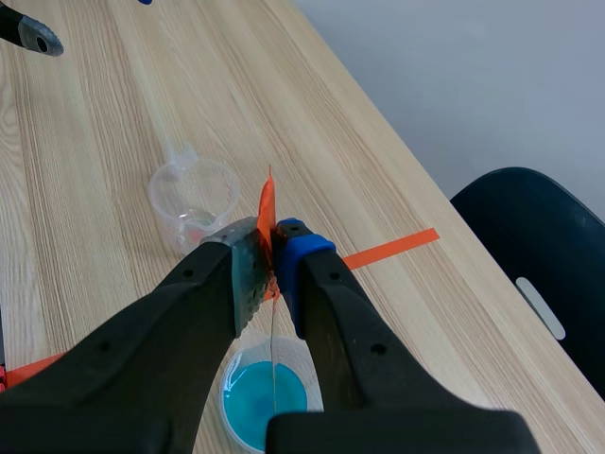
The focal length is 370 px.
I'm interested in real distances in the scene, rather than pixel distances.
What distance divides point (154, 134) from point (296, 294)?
50.6 centimetres

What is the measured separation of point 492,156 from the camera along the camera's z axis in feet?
3.537

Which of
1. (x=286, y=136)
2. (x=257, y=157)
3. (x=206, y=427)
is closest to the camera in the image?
(x=206, y=427)

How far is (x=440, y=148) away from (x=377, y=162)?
57.5 centimetres

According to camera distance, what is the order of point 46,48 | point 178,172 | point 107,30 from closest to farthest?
point 46,48 < point 178,172 < point 107,30

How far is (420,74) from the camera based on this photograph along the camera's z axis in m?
0.936

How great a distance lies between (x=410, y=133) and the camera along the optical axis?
3.539ft

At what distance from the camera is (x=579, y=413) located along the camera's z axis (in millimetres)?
442

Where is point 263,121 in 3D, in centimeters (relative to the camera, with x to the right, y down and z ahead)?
(-7.3, -16.9, 60.3)

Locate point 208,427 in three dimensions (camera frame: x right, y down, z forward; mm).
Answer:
(-95, 194, 351)

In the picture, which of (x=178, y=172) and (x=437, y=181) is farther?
(x=437, y=181)

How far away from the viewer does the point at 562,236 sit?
1.825 feet

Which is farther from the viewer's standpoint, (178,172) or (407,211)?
(407,211)

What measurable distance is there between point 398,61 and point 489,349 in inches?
28.66

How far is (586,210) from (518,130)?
518 millimetres

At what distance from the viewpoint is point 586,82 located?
2.760 feet

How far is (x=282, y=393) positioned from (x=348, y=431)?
35.9 centimetres

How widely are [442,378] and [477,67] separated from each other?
0.766 m

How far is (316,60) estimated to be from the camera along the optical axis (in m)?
0.735

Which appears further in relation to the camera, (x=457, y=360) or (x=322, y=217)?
(x=322, y=217)

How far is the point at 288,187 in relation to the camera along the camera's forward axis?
0.539m

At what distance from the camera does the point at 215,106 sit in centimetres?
59.8

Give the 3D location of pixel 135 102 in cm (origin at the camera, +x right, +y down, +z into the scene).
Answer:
(-26.4, -18.8, 56.4)
